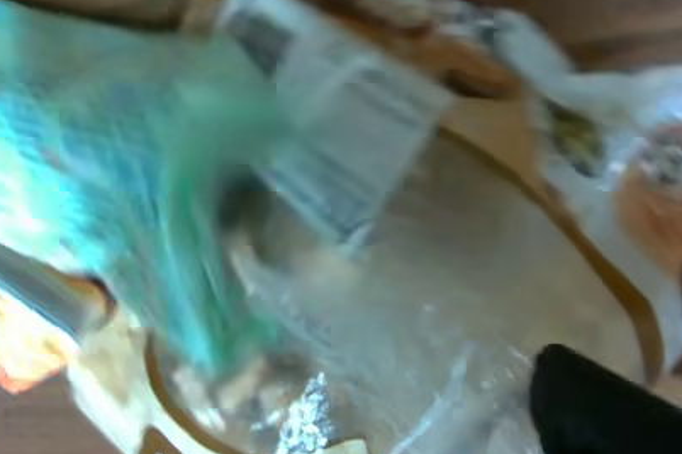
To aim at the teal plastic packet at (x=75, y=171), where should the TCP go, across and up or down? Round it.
5 cm left, then 1 cm up
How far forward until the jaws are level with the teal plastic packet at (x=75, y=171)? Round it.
roughly 5 cm
